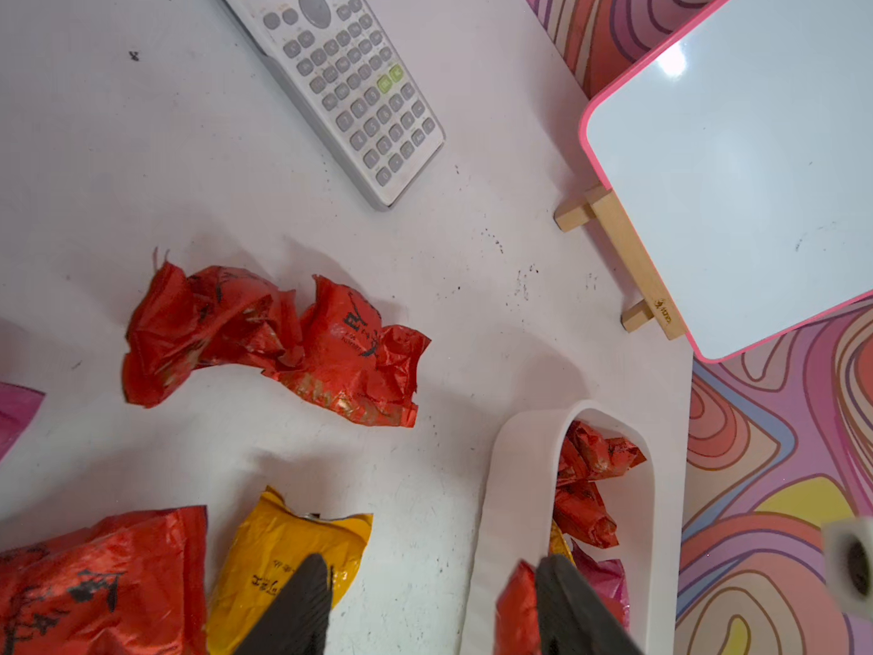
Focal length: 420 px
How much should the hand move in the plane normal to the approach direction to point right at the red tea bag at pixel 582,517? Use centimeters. Go 11.9 cm right and 17.6 cm down.
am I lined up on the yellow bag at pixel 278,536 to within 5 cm no
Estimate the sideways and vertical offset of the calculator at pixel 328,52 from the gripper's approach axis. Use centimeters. It's 5.7 cm left and 11.7 cm up.
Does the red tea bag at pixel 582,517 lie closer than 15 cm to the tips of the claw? no
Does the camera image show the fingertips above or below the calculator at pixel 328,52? The fingertips appear below the calculator at pixel 328,52 in the camera image.
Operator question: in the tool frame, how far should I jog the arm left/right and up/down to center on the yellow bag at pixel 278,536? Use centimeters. Go 6.7 cm left and 6.5 cm down.
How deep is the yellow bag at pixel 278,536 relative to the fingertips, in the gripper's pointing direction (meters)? 0.065 m along the approach axis.
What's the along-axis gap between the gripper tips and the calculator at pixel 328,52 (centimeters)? 21.1 cm in the pointing direction.
